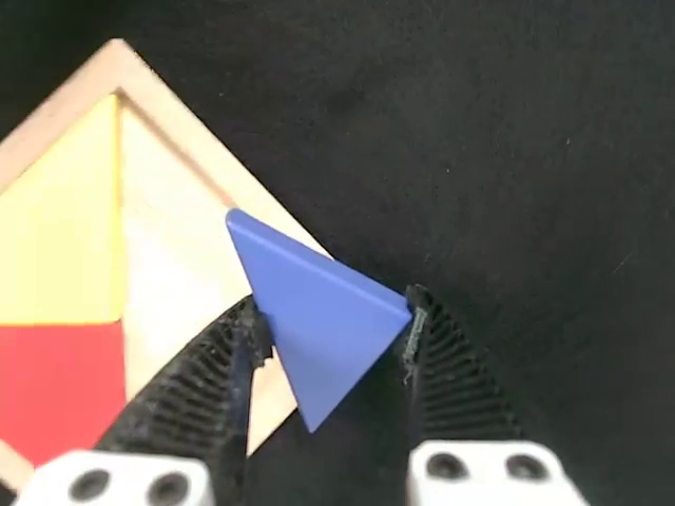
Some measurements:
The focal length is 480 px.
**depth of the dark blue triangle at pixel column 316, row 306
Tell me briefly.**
The depth is 12.1 centimeters.

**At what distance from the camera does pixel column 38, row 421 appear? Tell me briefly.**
Pixel column 38, row 421 sits about 15.4 centimeters away.

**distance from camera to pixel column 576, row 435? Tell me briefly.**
Maybe 18.9 centimeters.

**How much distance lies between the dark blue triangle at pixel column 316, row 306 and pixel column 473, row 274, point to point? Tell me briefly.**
About 7.9 centimeters.

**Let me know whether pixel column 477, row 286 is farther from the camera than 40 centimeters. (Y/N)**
N

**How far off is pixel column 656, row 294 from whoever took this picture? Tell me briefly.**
It's about 19.0 centimeters away.

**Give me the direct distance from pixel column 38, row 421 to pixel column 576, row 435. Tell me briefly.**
Just about 19.4 centimeters.

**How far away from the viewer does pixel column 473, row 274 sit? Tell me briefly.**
Roughly 17.7 centimeters from the viewpoint.

